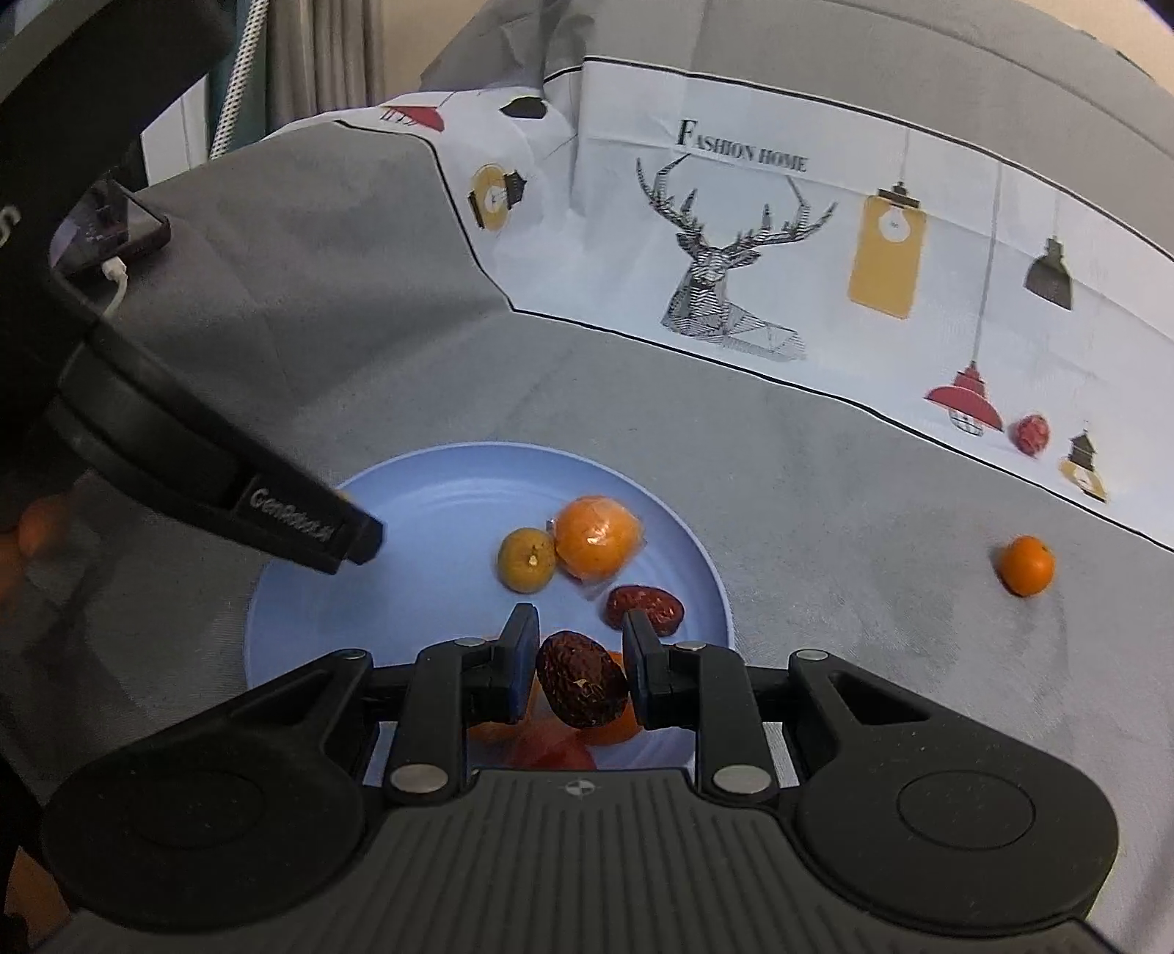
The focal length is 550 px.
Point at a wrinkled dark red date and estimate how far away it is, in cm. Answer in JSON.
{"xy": [666, 610], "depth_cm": 22.5}
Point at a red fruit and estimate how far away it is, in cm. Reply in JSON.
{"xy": [1033, 432], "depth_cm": 34.1}
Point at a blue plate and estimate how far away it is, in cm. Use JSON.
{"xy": [446, 505], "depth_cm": 26.8}
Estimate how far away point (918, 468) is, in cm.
33.4
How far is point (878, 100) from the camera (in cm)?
36.3
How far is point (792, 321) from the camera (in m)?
0.437
